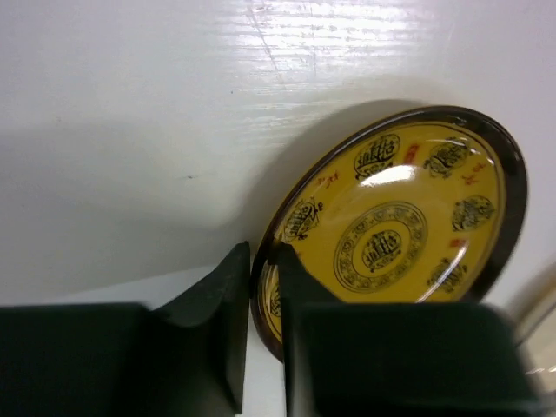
Query: Who is nearer to the camera, the point at (238, 48) or the point at (529, 145)?
Result: the point at (238, 48)
Query: Who is nearer to the camera, the point at (82, 85) or the point at (426, 245)?
Result: the point at (82, 85)
Query: Who is nearer to the camera, the point at (248, 267) or the point at (430, 229)?
Result: the point at (248, 267)
Query: Looking at this photo, what's the depth of the point at (244, 24)? Use centimetres. A rough figure will do.
Result: roughly 11 cm
Query: Estimate the distance that separates the point at (244, 24) and the point at (426, 245). Use centimetres. A rough figure will do.
Result: roughly 13 cm
